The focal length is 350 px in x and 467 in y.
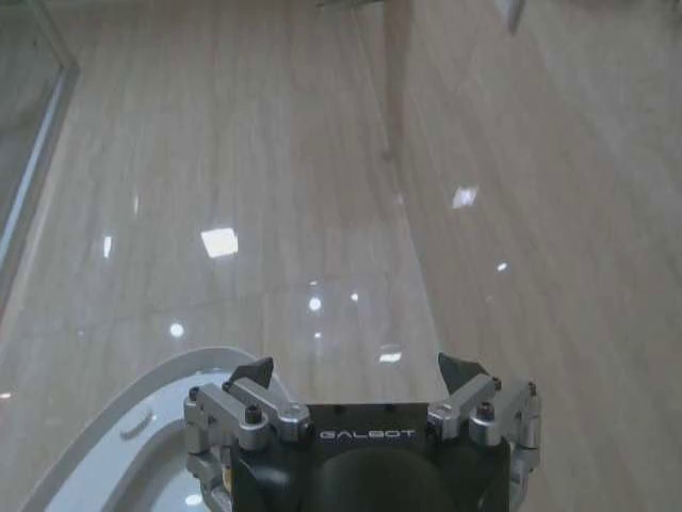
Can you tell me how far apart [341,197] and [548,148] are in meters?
0.639

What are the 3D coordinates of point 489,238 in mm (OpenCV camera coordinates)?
(222, -31, 532)

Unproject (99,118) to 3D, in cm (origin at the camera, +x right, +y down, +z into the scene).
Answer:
(-78.4, -34.8, 106.7)

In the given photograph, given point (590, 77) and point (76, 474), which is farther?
point (76, 474)

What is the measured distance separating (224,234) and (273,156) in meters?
0.236

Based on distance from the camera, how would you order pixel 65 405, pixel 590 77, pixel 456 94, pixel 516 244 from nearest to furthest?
pixel 590 77, pixel 516 244, pixel 456 94, pixel 65 405

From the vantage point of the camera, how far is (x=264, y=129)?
1.062 meters

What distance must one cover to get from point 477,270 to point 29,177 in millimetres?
1148

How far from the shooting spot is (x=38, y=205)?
0.927m

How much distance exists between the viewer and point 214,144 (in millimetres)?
1035

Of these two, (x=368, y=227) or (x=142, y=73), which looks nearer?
(x=368, y=227)

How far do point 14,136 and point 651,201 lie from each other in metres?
1.438

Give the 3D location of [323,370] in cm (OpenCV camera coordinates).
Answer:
(-5.3, 18.1, 78.8)

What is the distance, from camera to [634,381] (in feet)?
1.010

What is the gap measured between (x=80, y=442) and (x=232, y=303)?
0.409m

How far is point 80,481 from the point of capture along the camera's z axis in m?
0.432

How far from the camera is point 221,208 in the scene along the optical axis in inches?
37.28

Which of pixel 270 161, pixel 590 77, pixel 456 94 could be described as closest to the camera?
pixel 590 77

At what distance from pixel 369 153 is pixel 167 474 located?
31.48 inches

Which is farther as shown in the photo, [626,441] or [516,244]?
[516,244]

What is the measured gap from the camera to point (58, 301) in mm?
832

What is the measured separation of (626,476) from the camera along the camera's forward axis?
32.8 centimetres

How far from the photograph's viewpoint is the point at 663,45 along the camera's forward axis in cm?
25.2
